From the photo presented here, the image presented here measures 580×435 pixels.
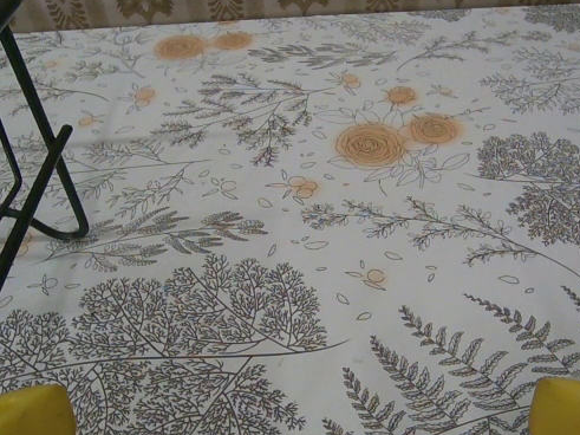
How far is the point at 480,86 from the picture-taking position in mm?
306

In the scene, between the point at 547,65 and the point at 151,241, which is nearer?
the point at 151,241

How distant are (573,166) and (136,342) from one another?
0.242 metres

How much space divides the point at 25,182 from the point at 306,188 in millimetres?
158

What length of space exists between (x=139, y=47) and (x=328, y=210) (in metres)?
0.226

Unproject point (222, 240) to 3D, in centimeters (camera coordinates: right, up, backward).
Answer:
(-3.3, -1.1, -22.5)

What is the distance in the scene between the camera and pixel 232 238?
0.741 feet

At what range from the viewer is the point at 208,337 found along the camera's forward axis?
19.0cm

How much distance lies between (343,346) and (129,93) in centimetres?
23.1

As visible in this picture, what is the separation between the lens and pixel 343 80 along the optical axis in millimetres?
317

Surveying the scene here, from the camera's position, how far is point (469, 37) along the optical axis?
13.87 inches

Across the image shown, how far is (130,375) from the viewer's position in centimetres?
18.0

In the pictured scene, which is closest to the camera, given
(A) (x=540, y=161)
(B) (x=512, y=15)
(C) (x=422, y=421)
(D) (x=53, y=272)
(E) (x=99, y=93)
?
(C) (x=422, y=421)

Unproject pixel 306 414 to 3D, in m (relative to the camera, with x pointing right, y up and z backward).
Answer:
(0.006, -0.072, -0.167)

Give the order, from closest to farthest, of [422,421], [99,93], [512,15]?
[422,421], [99,93], [512,15]

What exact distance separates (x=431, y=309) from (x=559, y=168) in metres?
0.123

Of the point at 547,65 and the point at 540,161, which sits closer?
the point at 540,161

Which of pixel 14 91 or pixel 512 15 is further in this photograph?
pixel 512 15

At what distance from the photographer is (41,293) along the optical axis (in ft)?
0.683

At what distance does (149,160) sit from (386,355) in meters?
0.172

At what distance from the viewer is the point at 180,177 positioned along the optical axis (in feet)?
0.844

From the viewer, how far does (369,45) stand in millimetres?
349

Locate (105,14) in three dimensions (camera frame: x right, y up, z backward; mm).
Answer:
(-166, 183, -419)
